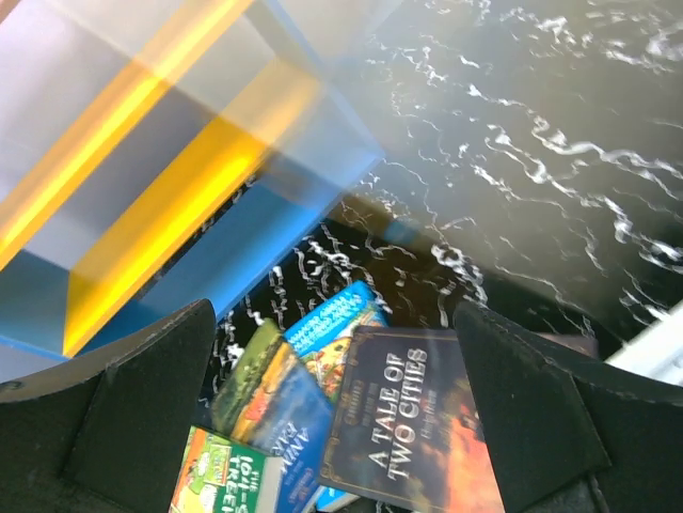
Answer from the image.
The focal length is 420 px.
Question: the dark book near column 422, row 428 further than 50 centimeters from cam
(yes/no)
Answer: no

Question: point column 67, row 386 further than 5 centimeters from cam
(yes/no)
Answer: yes

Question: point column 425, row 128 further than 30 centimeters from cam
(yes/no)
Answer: yes

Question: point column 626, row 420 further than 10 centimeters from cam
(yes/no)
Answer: no

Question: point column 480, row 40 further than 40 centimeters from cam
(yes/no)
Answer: yes

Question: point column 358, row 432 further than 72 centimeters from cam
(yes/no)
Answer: no

